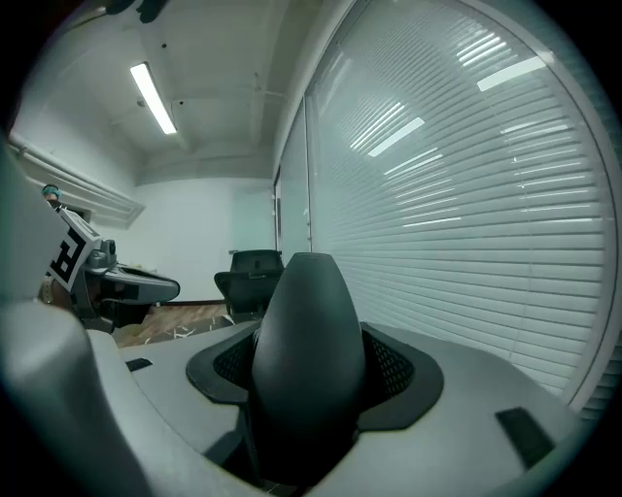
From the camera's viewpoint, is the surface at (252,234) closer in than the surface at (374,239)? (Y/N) N
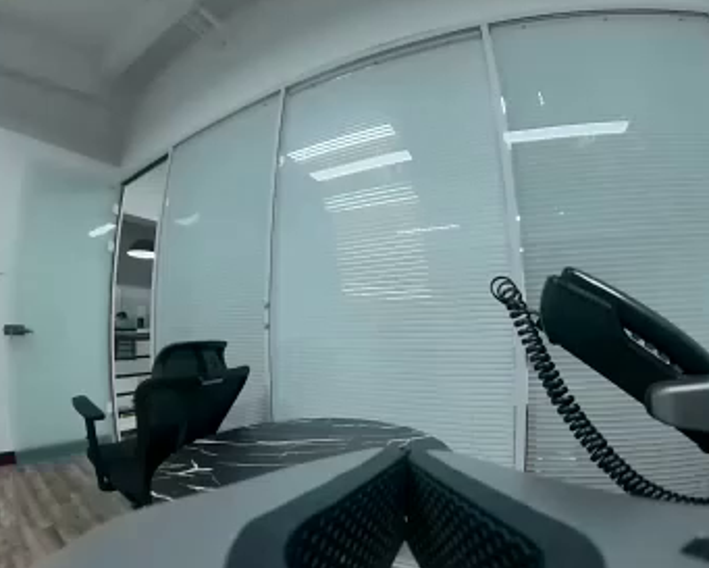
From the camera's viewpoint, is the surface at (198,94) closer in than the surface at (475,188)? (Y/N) N
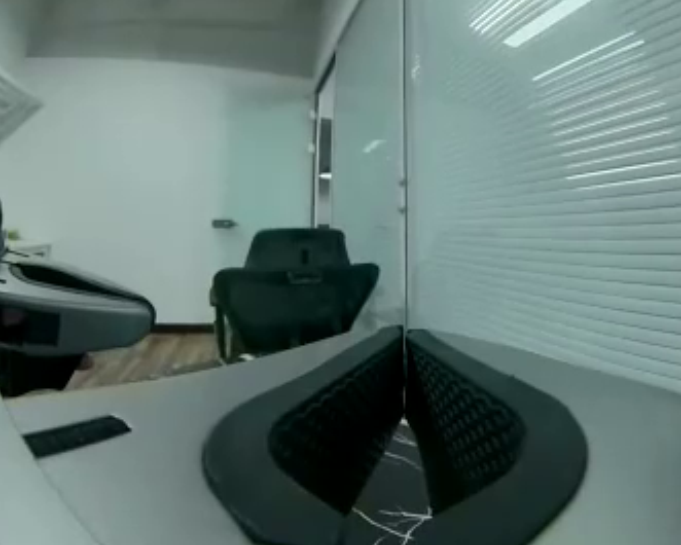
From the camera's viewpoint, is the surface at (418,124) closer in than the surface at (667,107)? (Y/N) N
